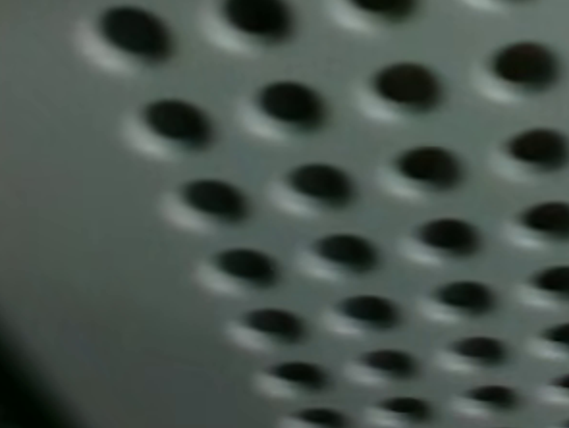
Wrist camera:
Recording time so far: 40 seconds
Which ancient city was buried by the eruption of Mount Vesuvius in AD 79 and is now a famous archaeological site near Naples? The city was Pompeii.
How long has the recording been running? 40 seconds
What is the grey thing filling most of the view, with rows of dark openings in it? A perforated grey surface
How far away from the viewer does the spot at (429, 68) sit (centimeters)? Roughly is fine. Digits only. 10
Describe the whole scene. This is a close, slightly blurry view of a smooth grey surface with rows of dark, rounded holes. The holes have lighter lower-left edges, and the left side of the surface is plain. The bottom-left corner is very dark.
Estimate the distance between the camera and the spot at (64, 16). Use centimeters. Roughly is fine. Digits only. 9
Estimate depth: the spot seen at (413, 135). Use centimeters. Roughly is fine. Digits only. 10
Compute the depth of the spot at (350, 76) in camera coordinates. Use centimeters. Roughly is fine. Digits only. 10
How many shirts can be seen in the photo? There are no shirts in the photo.
